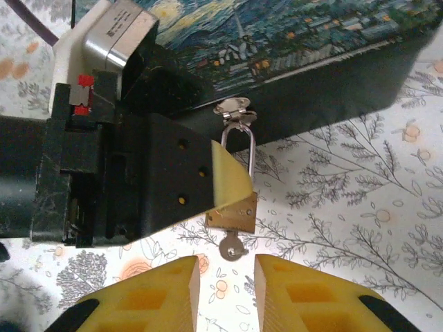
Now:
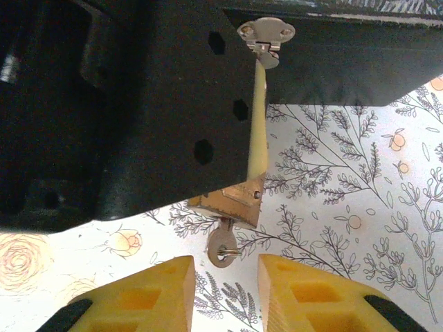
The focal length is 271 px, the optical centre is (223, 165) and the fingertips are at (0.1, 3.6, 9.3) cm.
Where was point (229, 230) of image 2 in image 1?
[235, 238]
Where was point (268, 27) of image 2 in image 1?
[230, 103]
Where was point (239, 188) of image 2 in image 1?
[231, 210]
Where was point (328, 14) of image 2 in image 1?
[263, 82]
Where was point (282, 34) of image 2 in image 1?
[242, 103]
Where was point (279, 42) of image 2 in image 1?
[244, 107]
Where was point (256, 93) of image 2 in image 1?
[214, 159]
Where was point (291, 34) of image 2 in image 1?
[247, 101]
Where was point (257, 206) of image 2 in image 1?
[252, 220]
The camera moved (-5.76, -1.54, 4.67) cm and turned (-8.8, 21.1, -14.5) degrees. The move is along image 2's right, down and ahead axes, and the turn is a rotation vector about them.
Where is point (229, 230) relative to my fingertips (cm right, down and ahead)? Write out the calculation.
Same point in image 1: (235, 238)
Lens distortion: small
Without the rotation = (235, 238) rotated by (8.8, -21.1, 14.5) degrees = (120, 186)
Shift in x = 120 - 229 = -109 px
Pixels from centre = 120 - 223 = -103 px
Depth = (focal length × move right - pixels from centre × move ahead) / shift = (271 × (-5.76) - (-103) × 4.67) / (-109) = (-1560.96 - (-481.01)) / (-109) = -1079.95 / (-109) = 9.9 cm
Right of the camera = (x - centre x) × depth / focal length = (229 - 223) × 9.9 / 271 = 0.2 cm
Down from the camera = (y - centre y) × depth / focal length = (230 - 165) × 9.9 / 271 = 2.4 cm
From the fingertips = (right, down, depth) - fingertips = (0.2, 2.4, 9.9) - (0.1, 3.6, 9.3) = (0.1, -1.2, 0.6) cm
Between the fingers? maybe
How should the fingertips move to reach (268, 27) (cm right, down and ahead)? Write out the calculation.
Same point in image 1: (230, 103)
Lens distortion: small
Without the rotation = (230, 103) rotated by (8.8, -21.1, 14.5) degrees = (148, 44)
Shift in x = 148 - 268 = -120 px
Pixels from centre = 148 - 223 = -75 px
Depth = (focal length × move right - pixels from centre × move ahead) / shift = (271 × (-5.76) - (-75) × 4.67) / (-120) = (-1560.96 - (-350.25)) / (-120) = -1210.71 / (-120) = 10.1 cm
Right of the camera = (x - centre x) × depth / focal length = (268 - 223) × 10.1 / 271 = 1.7 cm
Down from the camera = (y - centre y) × depth / focal length = (27 - 165) × 10.1 / 271 = -5.1 cm
From the fingertips = (right, down, depth) - fingertips = (1.7, -5.1, 10.1) - (0.1, 3.6, 9.3) = (1.6, -8.7, 0.8) cm
Between the fingers? no
